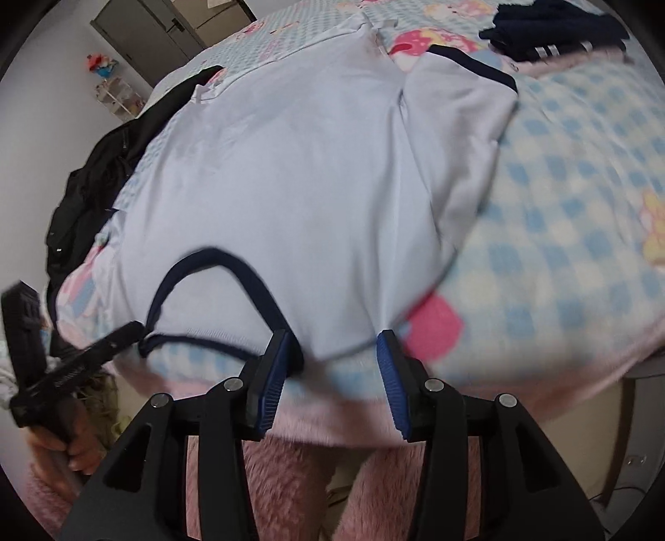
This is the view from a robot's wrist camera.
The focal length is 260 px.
the surface at [241, 159] to the surface at [276, 147] dist: 0.037 m.
the surface at [221, 480] or the surface at [411, 179] farther away: The surface at [411, 179].
which farther the surface at [276, 147] or the surface at [390, 180]: The surface at [276, 147].
depth at the surface at [517, 205]: 0.101 m.
